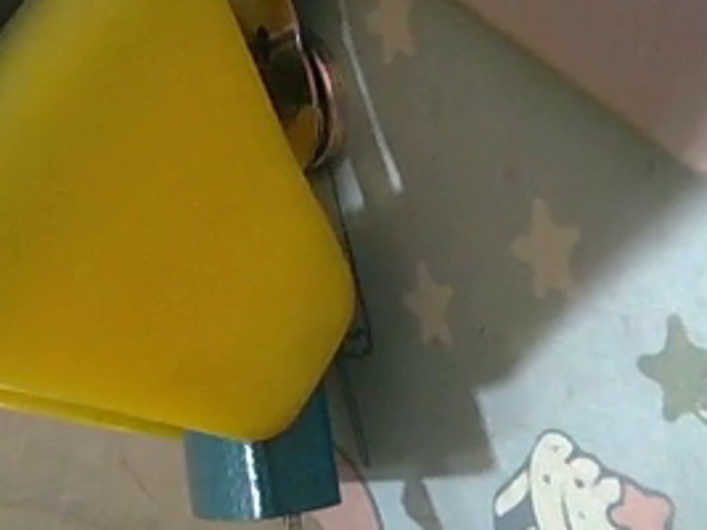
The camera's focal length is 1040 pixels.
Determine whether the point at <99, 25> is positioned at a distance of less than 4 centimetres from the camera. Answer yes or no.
No
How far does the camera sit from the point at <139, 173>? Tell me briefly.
Depth: 6.5 centimetres.
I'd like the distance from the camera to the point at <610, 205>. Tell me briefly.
It's about 6.8 centimetres away.
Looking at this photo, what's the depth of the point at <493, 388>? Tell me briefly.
7.8 centimetres or so.
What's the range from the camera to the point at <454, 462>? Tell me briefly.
I'd estimate 8.4 centimetres.
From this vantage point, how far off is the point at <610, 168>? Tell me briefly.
Depth: 6.7 centimetres.
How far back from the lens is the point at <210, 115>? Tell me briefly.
Maybe 6.8 centimetres.
